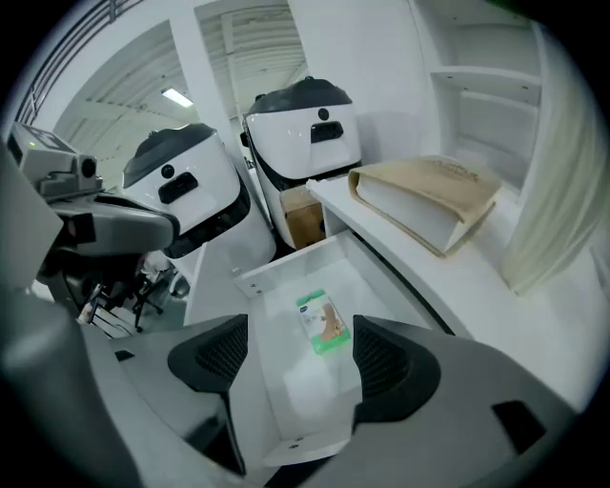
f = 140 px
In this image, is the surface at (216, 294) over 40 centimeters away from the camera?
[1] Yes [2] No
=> 2
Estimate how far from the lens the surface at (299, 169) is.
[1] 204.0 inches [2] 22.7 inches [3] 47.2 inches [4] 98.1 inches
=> 2
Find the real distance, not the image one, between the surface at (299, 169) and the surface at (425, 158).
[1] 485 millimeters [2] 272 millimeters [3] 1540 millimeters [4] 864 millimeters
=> 1
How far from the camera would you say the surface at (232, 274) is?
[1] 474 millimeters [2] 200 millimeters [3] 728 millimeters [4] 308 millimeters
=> 4
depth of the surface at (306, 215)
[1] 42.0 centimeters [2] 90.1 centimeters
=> 1
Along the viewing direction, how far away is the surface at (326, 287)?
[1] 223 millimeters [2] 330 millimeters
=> 2
